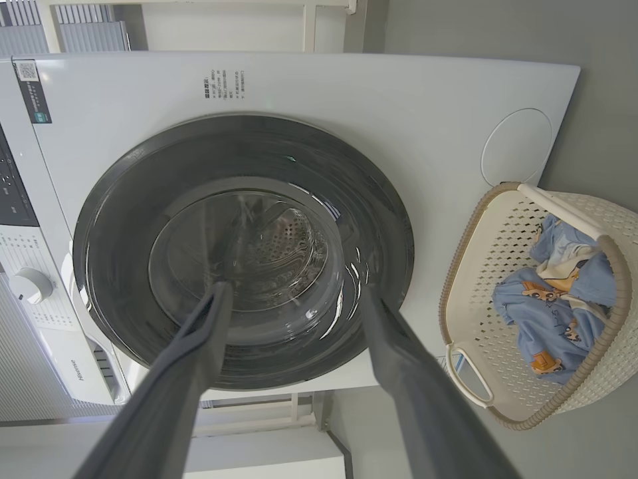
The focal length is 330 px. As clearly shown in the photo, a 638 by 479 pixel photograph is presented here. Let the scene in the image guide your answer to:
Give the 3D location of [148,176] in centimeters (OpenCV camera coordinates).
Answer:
(-18.6, -6.8, 33.7)

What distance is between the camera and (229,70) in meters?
0.341

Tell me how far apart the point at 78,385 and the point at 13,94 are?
19.27 inches

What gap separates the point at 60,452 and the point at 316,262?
1.648 m

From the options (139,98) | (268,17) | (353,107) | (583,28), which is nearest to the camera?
(139,98)

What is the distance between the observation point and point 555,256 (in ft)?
1.438

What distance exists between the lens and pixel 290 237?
1.671 ft

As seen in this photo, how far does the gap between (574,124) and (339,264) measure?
37.6 centimetres

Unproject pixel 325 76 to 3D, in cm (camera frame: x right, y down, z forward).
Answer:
(0.6, -18.3, 36.5)

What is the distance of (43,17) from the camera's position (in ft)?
2.284

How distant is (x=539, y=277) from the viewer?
0.456 m

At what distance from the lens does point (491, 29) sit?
24.07 inches

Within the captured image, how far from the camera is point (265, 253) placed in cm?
51.6

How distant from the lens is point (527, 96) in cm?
43.0

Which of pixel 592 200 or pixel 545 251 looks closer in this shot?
pixel 592 200

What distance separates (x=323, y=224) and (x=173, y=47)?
2.964 feet

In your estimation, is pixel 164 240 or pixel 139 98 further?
pixel 164 240

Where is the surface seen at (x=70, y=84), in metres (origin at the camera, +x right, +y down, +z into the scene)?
(-0.262, -0.164, 0.312)

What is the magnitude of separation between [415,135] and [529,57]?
280mm

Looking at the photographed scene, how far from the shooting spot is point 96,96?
323 mm

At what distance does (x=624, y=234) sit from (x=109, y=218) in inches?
20.92

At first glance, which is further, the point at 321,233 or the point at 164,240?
the point at 321,233

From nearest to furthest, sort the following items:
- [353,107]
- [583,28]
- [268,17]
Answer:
1. [353,107]
2. [583,28]
3. [268,17]
